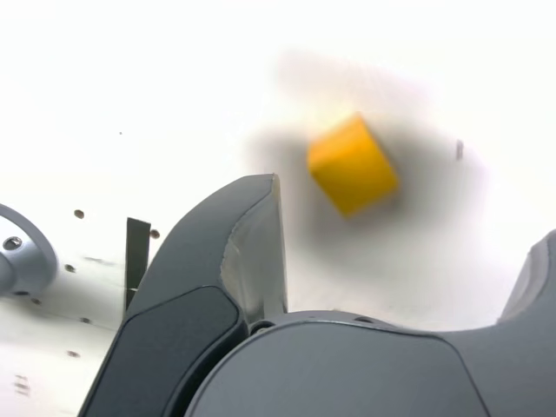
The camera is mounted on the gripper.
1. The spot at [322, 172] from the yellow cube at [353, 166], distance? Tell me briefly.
Looks like 0.7 inches.
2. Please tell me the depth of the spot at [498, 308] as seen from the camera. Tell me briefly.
11.5 inches, roughly.
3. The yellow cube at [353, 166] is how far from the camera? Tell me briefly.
I'd say 7.7 inches.
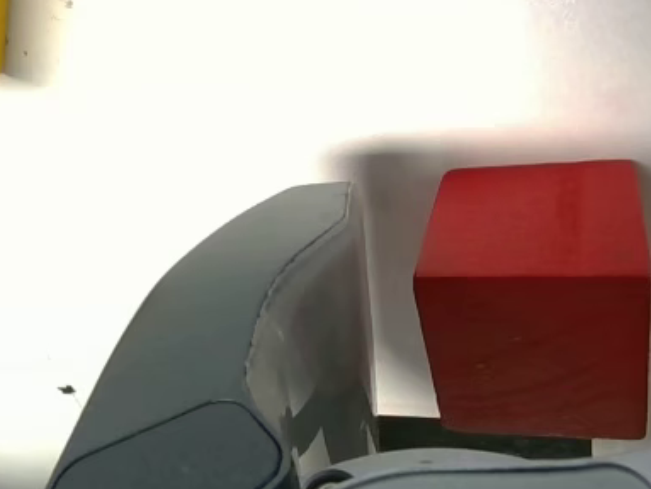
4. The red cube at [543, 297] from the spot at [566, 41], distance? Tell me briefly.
Looks like 2.0 inches.
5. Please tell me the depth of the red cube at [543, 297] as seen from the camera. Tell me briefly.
4.4 inches, roughly.
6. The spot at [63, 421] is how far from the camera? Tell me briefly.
I'd say 10.1 inches.
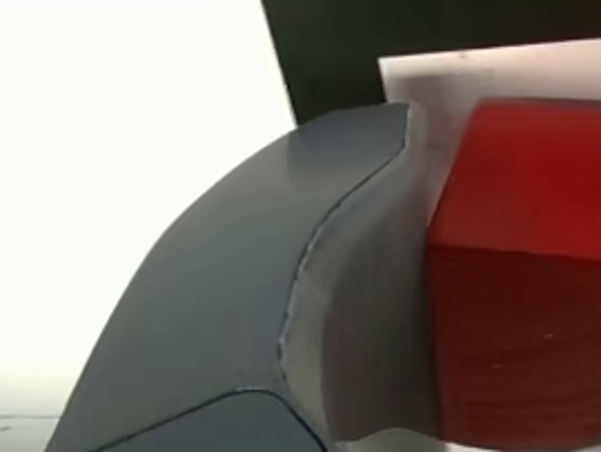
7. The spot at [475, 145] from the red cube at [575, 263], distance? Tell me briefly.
Looks like 1.2 inches.
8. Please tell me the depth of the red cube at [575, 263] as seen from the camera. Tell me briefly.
4.5 inches, roughly.
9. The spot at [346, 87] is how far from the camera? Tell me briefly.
I'd say 6.0 inches.
